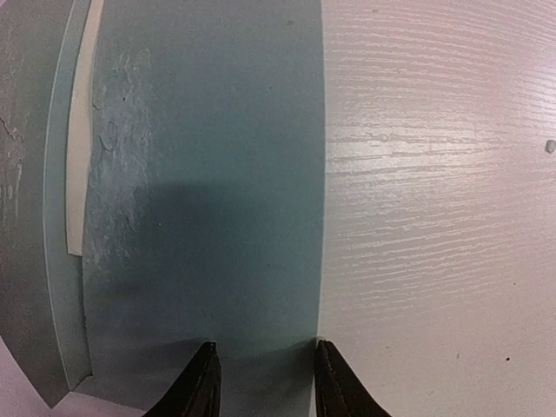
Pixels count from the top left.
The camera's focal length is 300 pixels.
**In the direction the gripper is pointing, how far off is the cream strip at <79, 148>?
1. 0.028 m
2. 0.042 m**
1. 0.028 m

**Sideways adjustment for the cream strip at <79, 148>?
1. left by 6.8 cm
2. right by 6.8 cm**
1. left by 6.8 cm

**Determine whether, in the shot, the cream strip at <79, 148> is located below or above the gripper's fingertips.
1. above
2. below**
1. above

